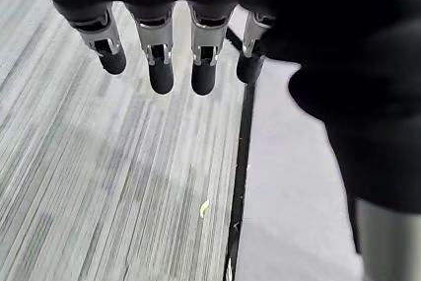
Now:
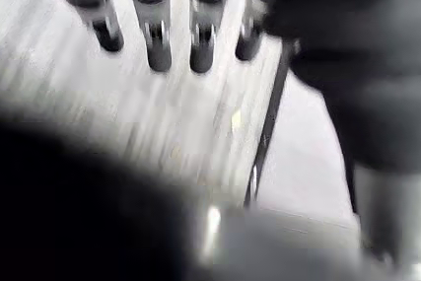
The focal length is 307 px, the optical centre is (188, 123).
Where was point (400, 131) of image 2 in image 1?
on the gripper
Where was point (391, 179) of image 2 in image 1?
on the gripper
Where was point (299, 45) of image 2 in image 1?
on the gripper
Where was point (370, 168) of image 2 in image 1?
on the gripper
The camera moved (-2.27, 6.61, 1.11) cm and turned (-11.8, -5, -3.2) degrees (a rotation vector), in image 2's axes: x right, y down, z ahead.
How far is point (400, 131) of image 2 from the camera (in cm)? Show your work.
Match in image 1: it moves with the camera, so can't triangulate
Estimated depth ≈ 6.2 cm
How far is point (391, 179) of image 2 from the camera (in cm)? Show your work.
Match in image 1: it moves with the camera, so can't triangulate
Estimated depth ≈ 6.9 cm
